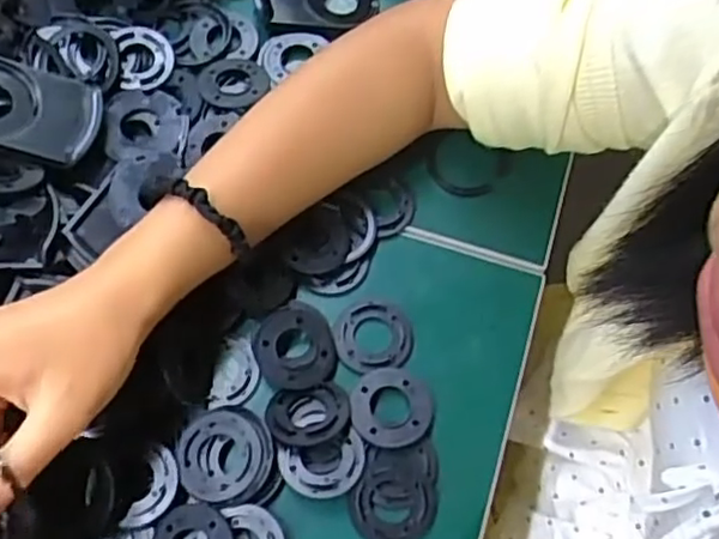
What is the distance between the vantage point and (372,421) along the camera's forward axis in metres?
0.401

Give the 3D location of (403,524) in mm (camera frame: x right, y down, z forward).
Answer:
(23, 131, 386)

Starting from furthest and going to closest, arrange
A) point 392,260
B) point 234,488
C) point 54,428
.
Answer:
point 392,260
point 234,488
point 54,428

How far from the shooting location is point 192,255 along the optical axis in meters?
0.364

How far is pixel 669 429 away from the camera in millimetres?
374

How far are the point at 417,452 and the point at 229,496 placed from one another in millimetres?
100

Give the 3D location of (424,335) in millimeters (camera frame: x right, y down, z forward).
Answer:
(37, 38, 428)

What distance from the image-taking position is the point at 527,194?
45.9 centimetres

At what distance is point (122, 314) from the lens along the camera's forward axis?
1.101ft

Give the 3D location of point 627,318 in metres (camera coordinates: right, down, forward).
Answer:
(0.122, 0.022, 0.342)

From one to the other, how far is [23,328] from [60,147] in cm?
14.8

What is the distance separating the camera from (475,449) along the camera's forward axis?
0.402 m

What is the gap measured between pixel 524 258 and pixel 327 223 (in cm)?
12.0

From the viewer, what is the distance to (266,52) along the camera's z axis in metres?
0.487

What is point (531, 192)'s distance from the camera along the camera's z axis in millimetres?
460

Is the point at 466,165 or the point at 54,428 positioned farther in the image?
the point at 466,165

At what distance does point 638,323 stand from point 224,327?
21.5 centimetres

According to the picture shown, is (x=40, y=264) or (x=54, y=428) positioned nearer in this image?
(x=54, y=428)

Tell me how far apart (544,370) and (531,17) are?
0.255 meters

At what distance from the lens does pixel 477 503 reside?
0.394m

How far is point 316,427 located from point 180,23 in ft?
0.944

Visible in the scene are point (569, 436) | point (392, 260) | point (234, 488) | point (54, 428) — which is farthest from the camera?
point (569, 436)

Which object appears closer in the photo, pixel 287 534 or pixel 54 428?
pixel 54 428
